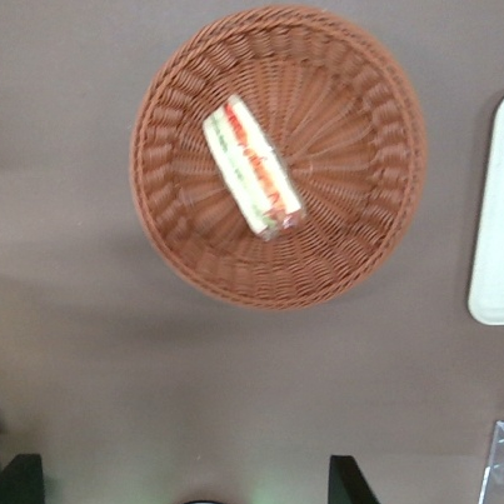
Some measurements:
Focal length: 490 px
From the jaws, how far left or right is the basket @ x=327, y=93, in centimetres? right by 11.6
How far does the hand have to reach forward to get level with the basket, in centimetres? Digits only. 36.6
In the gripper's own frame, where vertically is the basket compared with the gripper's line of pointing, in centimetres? up by 21.1
